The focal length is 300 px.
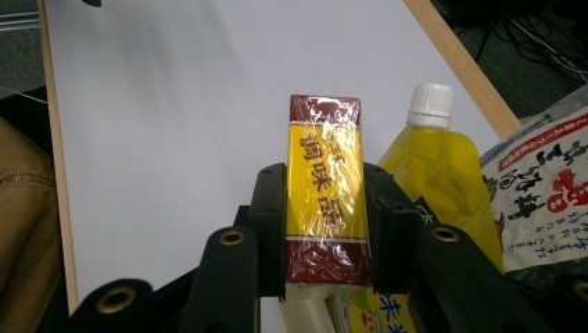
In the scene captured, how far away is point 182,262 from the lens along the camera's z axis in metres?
0.284

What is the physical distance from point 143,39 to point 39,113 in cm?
18.0

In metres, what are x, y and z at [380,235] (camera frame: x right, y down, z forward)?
(0.022, 0.017, 0.076)

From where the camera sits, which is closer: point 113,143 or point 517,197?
point 517,197

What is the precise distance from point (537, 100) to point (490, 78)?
0.241 metres

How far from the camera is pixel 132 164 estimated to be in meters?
0.316

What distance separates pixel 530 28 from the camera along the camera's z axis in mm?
1603

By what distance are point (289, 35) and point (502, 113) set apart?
0.330 meters

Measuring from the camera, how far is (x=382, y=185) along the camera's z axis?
8.8 cm

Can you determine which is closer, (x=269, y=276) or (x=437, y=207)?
(x=269, y=276)

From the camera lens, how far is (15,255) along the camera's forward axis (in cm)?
27.9

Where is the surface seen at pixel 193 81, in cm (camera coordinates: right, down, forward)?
(-12.3, -10.5, 36.9)

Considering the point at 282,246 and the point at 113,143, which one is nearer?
the point at 282,246

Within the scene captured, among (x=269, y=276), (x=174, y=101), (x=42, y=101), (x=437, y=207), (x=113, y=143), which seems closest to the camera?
(x=269, y=276)

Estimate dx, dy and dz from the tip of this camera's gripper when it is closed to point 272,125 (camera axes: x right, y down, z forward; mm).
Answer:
(-34, -55, 247)

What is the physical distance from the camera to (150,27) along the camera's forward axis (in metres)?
0.394

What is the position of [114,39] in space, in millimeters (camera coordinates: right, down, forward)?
(-226, -160, 377)

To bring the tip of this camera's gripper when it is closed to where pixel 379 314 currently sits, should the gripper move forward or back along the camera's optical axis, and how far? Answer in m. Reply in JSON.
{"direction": "forward", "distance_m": 0.066}

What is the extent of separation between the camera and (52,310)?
297 mm

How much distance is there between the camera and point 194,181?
0.318m

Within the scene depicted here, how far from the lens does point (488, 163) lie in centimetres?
24.8

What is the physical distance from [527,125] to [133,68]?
40.8cm

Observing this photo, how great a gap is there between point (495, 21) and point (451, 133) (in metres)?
1.850

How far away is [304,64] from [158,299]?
384 mm

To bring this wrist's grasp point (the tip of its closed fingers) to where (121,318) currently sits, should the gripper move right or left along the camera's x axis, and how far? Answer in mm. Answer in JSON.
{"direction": "left", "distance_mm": 38}

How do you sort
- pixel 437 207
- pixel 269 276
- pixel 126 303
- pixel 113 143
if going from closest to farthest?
pixel 126 303, pixel 269 276, pixel 437 207, pixel 113 143

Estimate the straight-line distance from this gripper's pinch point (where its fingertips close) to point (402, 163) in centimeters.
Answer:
7.8
